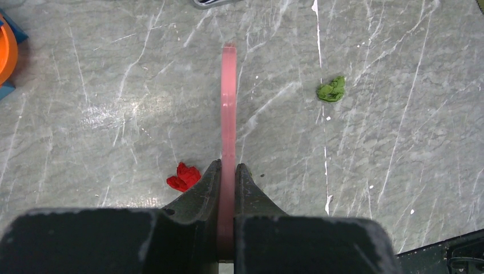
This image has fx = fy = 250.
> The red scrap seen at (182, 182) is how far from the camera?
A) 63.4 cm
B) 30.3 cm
B)
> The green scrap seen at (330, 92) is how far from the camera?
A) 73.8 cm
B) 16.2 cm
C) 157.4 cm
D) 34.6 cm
D)
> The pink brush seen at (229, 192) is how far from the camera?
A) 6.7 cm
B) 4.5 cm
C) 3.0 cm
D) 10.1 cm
D)
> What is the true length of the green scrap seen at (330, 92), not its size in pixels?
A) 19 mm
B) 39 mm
B)
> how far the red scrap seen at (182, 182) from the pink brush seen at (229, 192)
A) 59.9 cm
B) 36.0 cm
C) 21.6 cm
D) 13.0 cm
C)
